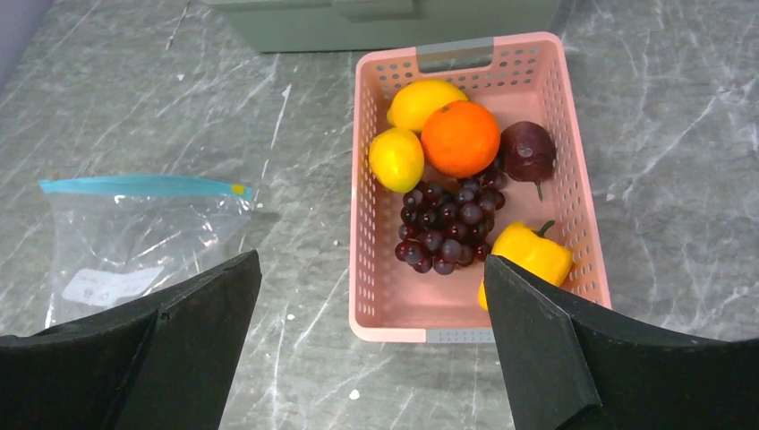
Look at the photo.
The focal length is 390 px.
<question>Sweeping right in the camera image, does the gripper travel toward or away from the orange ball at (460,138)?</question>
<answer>Toward.</answer>
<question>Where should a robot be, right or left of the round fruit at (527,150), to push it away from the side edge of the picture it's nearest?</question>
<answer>Right.</answer>
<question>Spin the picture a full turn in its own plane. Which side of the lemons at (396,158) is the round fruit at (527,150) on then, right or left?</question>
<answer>Right.</answer>
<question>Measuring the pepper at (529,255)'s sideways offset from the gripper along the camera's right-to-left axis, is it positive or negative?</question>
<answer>Negative.</answer>
